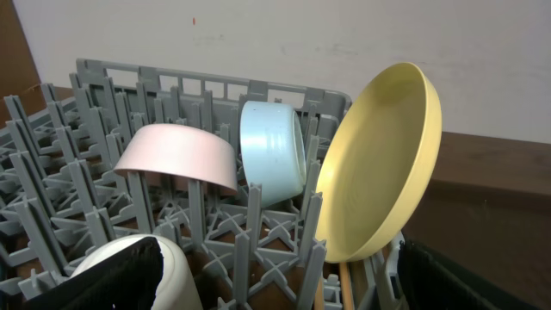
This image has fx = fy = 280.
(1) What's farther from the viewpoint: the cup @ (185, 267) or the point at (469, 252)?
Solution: The point at (469, 252).
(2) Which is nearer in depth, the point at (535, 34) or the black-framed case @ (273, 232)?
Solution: Not found.
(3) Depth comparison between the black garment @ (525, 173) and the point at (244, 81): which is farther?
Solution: Not in frame.
